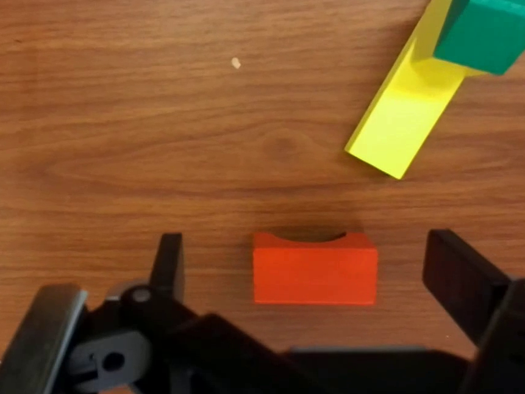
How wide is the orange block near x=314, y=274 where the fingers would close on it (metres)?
approx. 0.032 metres
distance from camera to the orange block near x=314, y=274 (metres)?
approx. 0.220 metres
